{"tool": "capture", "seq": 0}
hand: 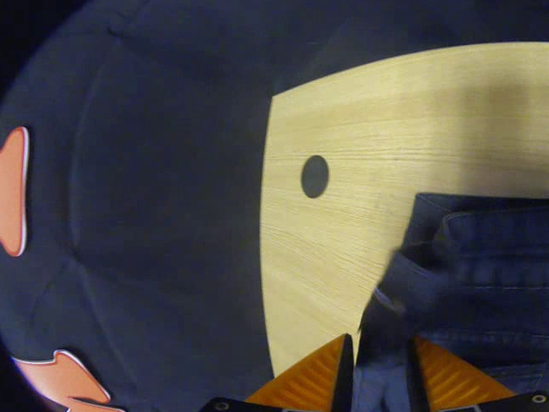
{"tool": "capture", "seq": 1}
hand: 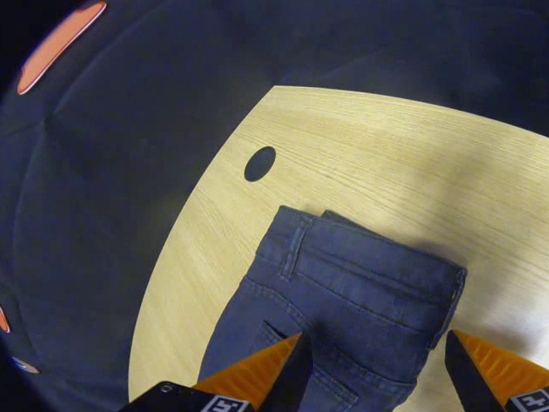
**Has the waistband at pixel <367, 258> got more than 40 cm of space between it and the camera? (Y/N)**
N

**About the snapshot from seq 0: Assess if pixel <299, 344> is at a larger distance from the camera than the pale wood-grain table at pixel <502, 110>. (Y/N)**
Y

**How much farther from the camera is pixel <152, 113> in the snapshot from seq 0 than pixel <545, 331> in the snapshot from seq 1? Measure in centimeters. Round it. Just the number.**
22

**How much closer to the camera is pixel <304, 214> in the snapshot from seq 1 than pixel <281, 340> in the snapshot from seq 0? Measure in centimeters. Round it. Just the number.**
19

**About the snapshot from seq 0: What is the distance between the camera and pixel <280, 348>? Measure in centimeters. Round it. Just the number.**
44

